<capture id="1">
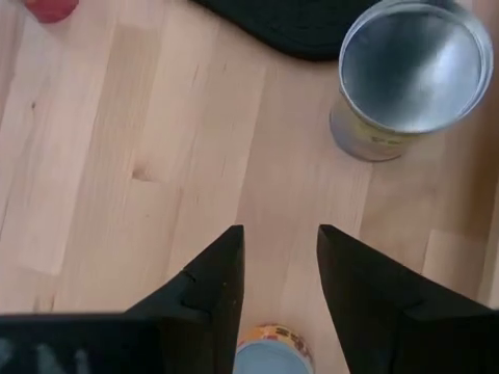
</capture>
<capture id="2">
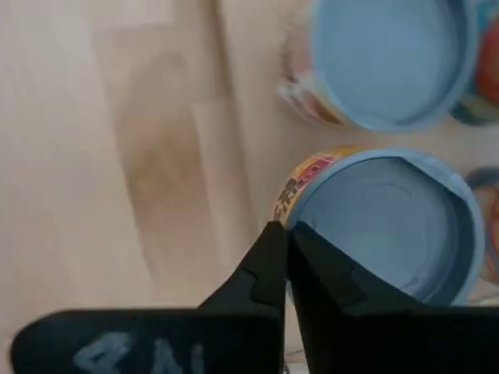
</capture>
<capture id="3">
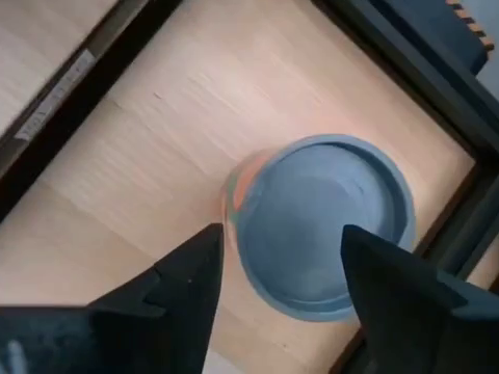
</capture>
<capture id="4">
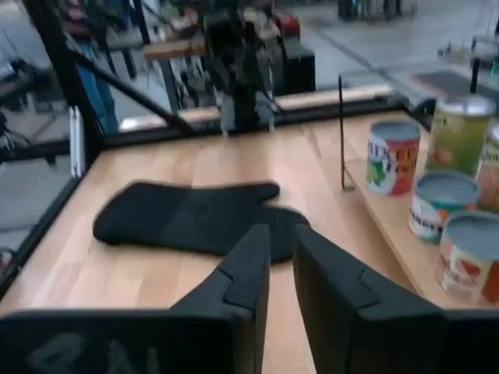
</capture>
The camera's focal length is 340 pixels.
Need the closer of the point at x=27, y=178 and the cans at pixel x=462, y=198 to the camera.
The cans at pixel x=462, y=198
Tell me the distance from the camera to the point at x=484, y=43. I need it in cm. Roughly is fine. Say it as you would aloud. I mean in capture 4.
Three hundred eighty-seven centimetres
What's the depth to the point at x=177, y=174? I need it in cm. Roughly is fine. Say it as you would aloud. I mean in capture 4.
Sixty-six centimetres
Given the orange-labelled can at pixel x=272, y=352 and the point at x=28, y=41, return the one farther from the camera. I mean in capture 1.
The point at x=28, y=41
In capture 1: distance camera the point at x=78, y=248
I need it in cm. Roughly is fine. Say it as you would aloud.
Twenty-eight centimetres
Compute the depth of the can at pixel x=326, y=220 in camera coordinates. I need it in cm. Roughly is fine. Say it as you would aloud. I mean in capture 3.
Twelve centimetres
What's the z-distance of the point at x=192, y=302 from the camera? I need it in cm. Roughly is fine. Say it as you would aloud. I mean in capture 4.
Six centimetres
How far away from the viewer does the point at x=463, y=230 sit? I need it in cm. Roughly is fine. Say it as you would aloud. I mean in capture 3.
Sixteen centimetres
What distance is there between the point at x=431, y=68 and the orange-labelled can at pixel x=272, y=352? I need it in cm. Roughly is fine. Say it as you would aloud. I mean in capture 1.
Nineteen centimetres
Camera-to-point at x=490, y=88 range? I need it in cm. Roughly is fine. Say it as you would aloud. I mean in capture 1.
Twenty-four centimetres
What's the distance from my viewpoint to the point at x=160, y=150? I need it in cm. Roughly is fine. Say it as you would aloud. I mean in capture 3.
Fifteen centimetres
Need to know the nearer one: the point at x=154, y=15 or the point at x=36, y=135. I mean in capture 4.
The point at x=36, y=135
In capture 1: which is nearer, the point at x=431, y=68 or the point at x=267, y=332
The point at x=431, y=68
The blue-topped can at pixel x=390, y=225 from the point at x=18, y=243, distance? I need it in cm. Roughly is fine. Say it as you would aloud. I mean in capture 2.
Twenty centimetres
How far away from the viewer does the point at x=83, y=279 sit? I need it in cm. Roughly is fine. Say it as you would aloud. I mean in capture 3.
Fifteen centimetres
